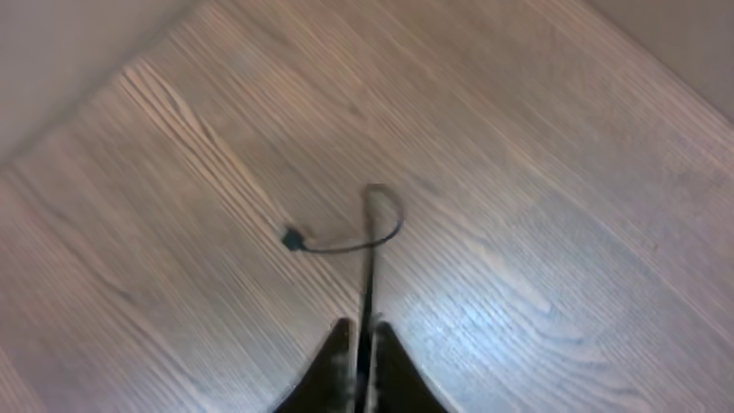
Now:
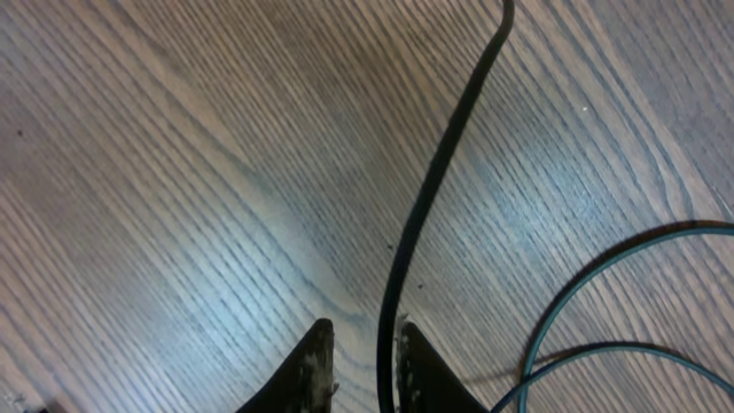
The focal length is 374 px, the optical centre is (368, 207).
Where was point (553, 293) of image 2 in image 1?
out of view
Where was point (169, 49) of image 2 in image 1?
[200, 380]
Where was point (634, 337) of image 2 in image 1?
out of view
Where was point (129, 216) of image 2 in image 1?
out of view
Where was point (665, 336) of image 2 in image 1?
out of view
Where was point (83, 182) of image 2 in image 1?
out of view
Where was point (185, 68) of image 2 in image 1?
[209, 389]
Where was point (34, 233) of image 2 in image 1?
out of view
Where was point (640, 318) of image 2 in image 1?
out of view
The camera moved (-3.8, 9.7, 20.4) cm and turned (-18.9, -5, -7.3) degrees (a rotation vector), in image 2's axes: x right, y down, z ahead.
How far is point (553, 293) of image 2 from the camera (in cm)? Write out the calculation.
In image 1: out of view, so can't triangulate
Depth by eye ≈ 18.0 cm
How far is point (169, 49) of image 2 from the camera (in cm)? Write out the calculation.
In image 1: (200, 380)
Lens distortion: small
With the camera's turn undone = (200, 380) rotated by (18.9, 5, 7.3) degrees = (239, 225)
Shift in y = 225 − 49 = 176 px
Pixels from centre = 225 − 207 = 18 px
Depth = (focal length × move down − pixels from centre × move ahead) / shift = (374 × 9.7 − 18 × 20.4) / 176 = (3627.8 − 367.2) / 176 = 3260.6 / 176 = 18.5 cm
